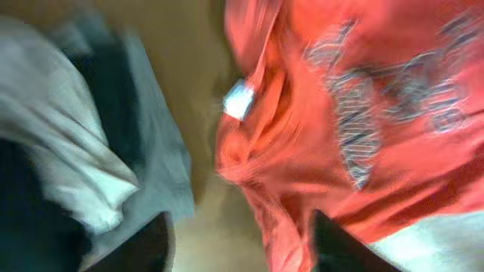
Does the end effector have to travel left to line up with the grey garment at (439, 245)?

no

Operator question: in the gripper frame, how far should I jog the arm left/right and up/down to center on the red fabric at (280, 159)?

right: 4.7 cm; down: 8.8 cm

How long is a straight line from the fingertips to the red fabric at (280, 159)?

approximately 21.7 cm

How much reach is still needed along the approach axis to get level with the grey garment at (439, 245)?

approximately 17.2 cm

